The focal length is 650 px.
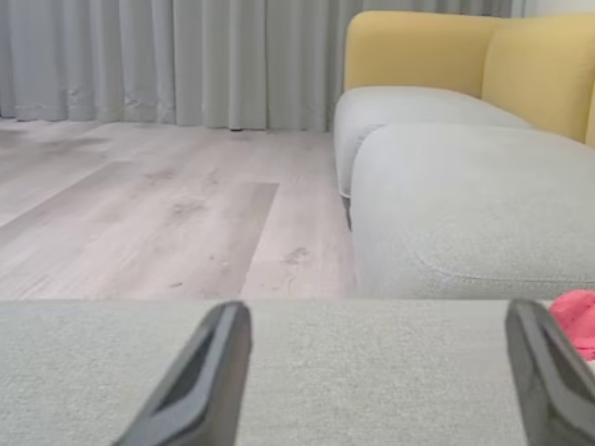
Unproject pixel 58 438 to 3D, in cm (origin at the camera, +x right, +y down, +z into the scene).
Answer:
(-11.7, 10.7, 32.5)

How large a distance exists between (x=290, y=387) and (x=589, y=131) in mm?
1544

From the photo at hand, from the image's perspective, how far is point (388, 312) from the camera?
1.562 feet

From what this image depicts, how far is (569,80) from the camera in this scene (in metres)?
1.760

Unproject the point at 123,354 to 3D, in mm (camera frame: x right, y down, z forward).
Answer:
(-108, 83, 414)

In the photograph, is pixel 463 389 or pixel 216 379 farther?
pixel 463 389

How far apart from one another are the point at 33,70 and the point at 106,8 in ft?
1.782

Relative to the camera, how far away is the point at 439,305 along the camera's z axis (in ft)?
1.652

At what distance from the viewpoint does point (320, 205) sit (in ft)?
7.151

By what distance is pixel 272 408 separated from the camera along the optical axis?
1.124 ft

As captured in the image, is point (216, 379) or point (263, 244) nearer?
point (216, 379)

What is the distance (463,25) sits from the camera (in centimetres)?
278.4

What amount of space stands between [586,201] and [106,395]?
69.7 cm

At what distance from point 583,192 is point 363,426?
0.685 meters

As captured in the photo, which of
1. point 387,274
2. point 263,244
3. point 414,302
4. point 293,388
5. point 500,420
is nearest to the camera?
point 500,420

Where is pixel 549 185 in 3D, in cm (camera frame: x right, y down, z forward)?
(36.9, -5.6, 92.2)

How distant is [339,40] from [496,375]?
3478 millimetres

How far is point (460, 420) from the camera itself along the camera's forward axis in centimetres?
32.3

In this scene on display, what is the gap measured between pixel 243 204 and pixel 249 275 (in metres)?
0.663

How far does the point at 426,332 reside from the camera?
0.431 metres

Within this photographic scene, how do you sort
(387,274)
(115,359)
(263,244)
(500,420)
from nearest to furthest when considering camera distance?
1. (500,420)
2. (115,359)
3. (387,274)
4. (263,244)

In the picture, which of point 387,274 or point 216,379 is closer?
point 216,379

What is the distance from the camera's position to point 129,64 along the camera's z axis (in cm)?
379.4
